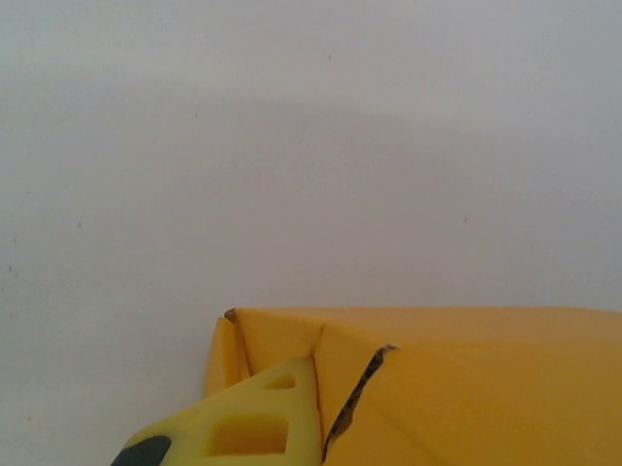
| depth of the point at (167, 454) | 0.061 m |
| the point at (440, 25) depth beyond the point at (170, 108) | 0.083 m |
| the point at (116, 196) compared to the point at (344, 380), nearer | the point at (344, 380) |
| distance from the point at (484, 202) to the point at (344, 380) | 0.200 m |
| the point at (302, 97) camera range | 0.233 m |
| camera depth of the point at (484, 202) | 0.254 m |
